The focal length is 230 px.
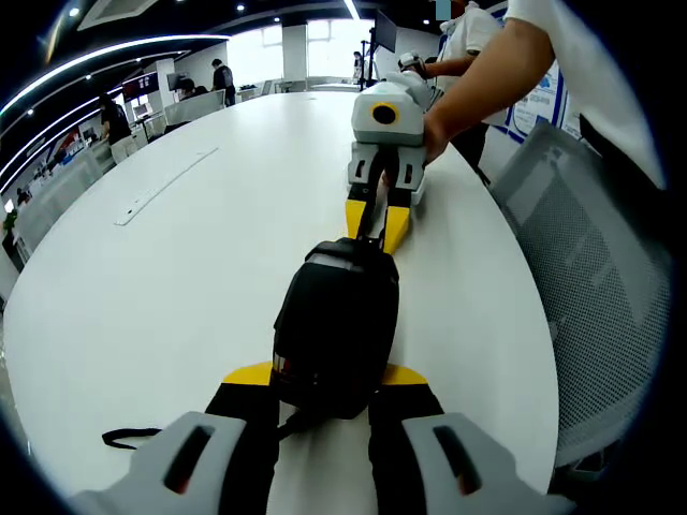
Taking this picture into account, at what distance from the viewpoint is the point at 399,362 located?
13.9 cm

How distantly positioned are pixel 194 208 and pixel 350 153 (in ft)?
0.921

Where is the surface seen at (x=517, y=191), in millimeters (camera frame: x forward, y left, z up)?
(291, -327, 124)

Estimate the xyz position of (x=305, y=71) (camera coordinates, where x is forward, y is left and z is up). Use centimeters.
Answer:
(393.6, 69.0, 449.9)

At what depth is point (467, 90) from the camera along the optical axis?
8.51 inches

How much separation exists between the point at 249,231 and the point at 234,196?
0.087 metres

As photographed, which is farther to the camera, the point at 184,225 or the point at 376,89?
the point at 184,225

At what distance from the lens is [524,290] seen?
0.179 meters

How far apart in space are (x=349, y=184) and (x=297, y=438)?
225 mm

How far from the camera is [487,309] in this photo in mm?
166

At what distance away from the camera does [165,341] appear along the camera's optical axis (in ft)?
0.452

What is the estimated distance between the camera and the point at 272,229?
0.231m

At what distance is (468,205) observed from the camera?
0.924 feet

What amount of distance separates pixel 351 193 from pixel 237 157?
0.300 meters

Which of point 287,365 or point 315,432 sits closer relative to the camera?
point 287,365

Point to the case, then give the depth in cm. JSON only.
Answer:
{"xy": [336, 325], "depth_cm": 7.5}

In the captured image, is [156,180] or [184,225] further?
[156,180]

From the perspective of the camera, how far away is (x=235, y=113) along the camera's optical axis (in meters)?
0.818
